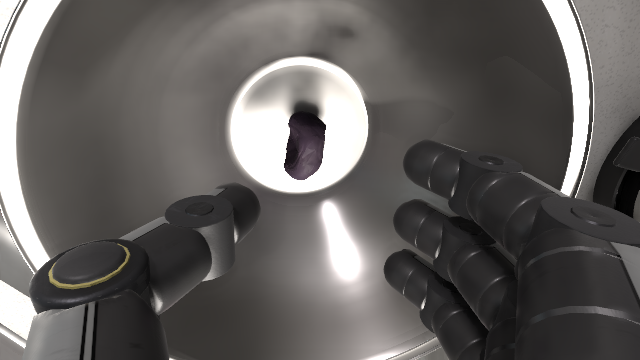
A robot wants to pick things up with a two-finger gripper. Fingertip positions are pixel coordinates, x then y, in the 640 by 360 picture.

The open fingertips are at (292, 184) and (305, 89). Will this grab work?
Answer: Yes

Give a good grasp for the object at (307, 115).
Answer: [[274, 137], [333, 144]]

